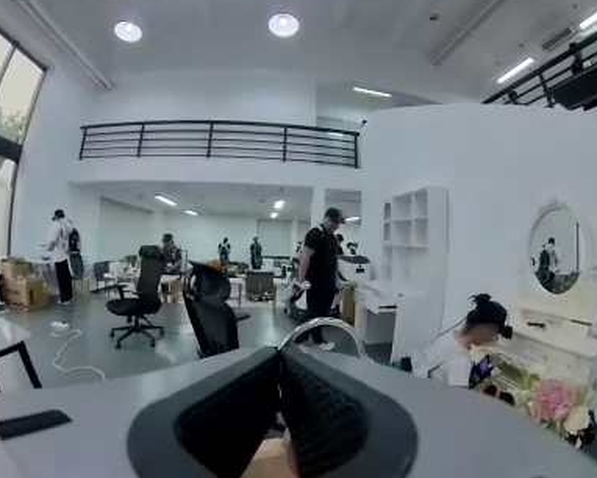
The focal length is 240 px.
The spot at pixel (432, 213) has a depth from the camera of 2.3 m.
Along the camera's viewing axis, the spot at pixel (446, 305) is 2.2 m out.
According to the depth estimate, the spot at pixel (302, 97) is 4.6 m from the camera.
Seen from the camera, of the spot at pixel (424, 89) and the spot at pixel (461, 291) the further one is the spot at pixel (424, 89).
